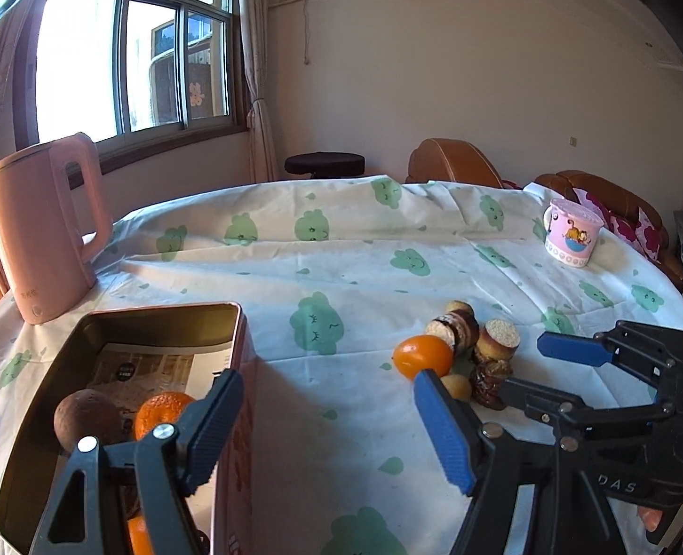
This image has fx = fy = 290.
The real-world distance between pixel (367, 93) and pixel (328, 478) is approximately 254 cm.
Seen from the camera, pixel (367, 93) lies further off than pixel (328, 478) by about 192 cm.
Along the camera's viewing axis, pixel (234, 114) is 186 cm out.
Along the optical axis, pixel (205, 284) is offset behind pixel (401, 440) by 13 cm.
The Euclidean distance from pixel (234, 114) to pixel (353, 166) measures 103 cm.
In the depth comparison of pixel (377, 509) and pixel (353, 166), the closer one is pixel (377, 509).
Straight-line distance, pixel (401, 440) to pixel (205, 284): 24 cm.
